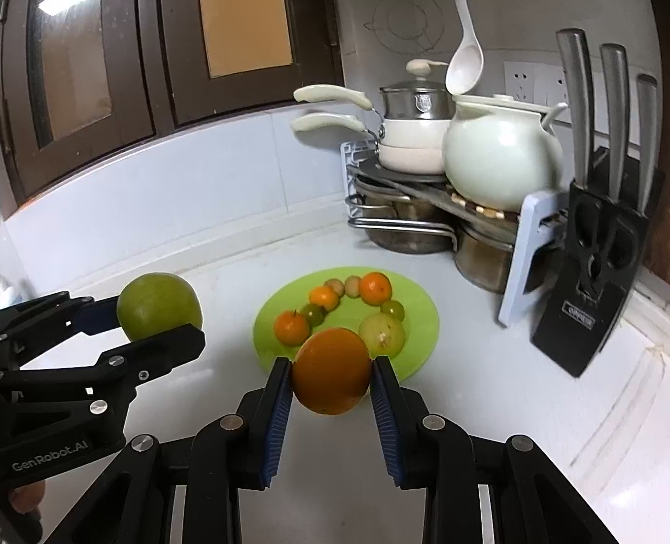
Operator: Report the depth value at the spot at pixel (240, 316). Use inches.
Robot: about 16 inches
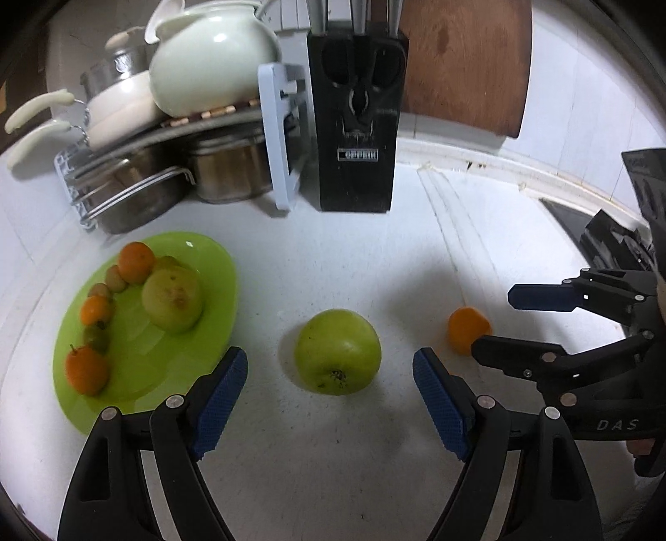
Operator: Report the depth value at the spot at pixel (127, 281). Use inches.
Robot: about 8 inches
